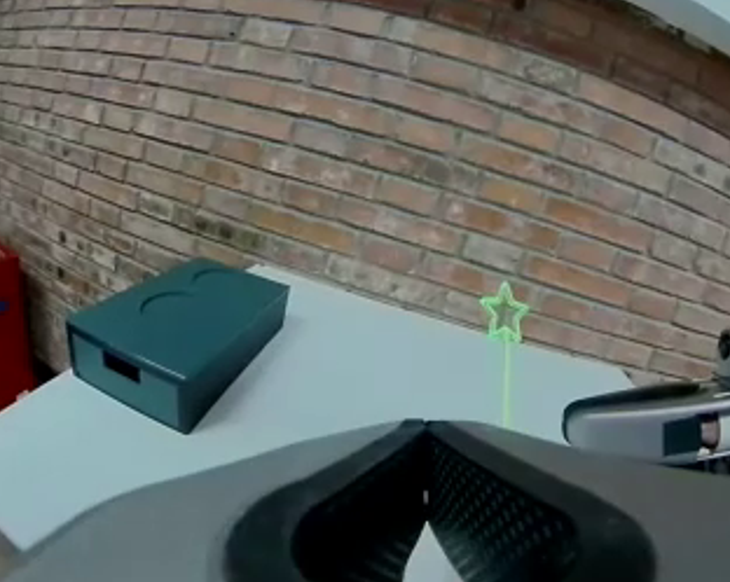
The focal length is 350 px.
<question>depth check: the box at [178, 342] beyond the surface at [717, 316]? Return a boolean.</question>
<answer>false</answer>
